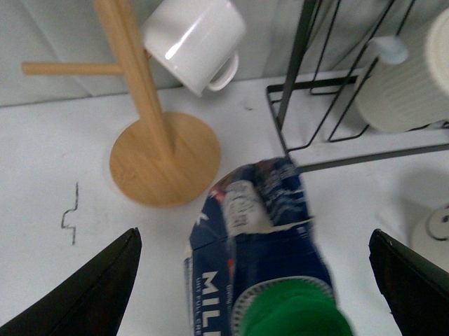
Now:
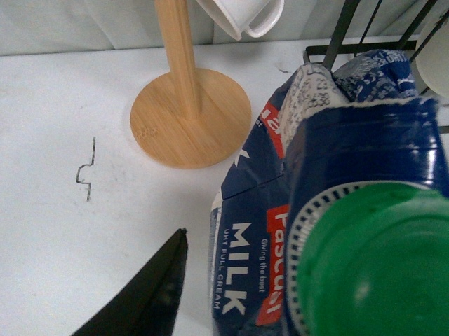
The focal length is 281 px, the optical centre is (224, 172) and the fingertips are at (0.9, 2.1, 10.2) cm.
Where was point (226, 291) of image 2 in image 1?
[205, 333]
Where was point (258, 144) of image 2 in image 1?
[213, 210]
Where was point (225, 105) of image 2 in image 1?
[196, 146]
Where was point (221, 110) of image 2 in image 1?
[192, 151]
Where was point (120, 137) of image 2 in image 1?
[101, 181]
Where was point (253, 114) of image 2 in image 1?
[223, 152]
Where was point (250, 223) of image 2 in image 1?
[216, 272]
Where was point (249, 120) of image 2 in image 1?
[218, 158]
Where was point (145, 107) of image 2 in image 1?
[123, 152]
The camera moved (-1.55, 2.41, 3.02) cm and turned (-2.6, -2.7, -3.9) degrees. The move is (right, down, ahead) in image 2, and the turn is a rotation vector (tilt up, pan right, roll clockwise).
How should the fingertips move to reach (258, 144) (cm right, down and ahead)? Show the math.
In image 1: (213, 210)
Lens distortion: small
Without the rotation = (213, 210) rotated by (2.6, 2.7, 3.9) degrees = (224, 197)
Disparity in y = 197 - 144 = 53 px
Pixels from centre = 197 - 172 = 25 px
Depth = (focal length × move down - pixels from centre × move ahead) / disparity = (281 × 2.41 - 25 × 3.02) / 53 = (677.21 - 75.5) / 53 = 601.71 / 53 = 11.4 cm
Right of the camera = (x - centre x) × depth / focal length = (258 - 224) × 11.4 / 281 = 1.4 cm
Down from the camera = (y - centre y) × depth / focal length = (144 - 172) × 11.4 / 281 = -1.1 cm
From the fingertips = (right, down, depth) - fingertips = (1.4, -1.1, 11.4) - (0.9, 2.1, 10.2) = (0.5, -3.2, 1.2) cm
Would the fingertips close on that exact spot? no
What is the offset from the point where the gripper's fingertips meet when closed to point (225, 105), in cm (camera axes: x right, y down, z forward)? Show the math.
In image 1: (196, 146)
Lens distortion: small
Without the rotation = (196, 146) rotated by (2.6, 2.7, 3.9) degrees = (211, 132)
Disparity in y = 132 - 105 = 27 px
Pixels from centre = 132 - 172 = -40 px
Depth = (focal length × move down - pixels from centre × move ahead) / disparity = (281 × 2.41 - (-40) × 3.02) / 27 = (677.21 - (-120.8)) / 27 = 798.01 / 27 = 29.6 cm
Right of the camera = (x - centre x) × depth / focal length = (225 - 224) × 29.6 / 281 = 0.1 cm
Down from the camera = (y - centre y) × depth / focal length = (105 - 172) × 29.6 / 281 = -7.1 cm
From the fingertips = (right, down, depth) - fingertips = (0.1, -7.1, 29.6) - (0.9, 2.1, 10.2) = (-0.8, -9.2, 19.4) cm
Would the fingertips close on that exact spot? no
